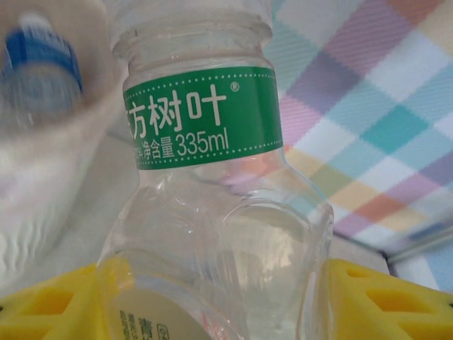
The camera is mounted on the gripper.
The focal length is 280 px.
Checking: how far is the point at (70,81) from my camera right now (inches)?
About 9.9 inches
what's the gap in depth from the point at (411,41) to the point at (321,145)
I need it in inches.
About 5.9 inches
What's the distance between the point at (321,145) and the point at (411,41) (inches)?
About 8.5 inches
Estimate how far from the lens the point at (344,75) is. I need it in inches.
About 17.2 inches
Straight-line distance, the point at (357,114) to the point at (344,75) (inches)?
About 3.3 inches
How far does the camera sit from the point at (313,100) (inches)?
About 18.6 inches
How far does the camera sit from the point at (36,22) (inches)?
About 11.3 inches
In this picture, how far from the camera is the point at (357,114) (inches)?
About 19.2 inches
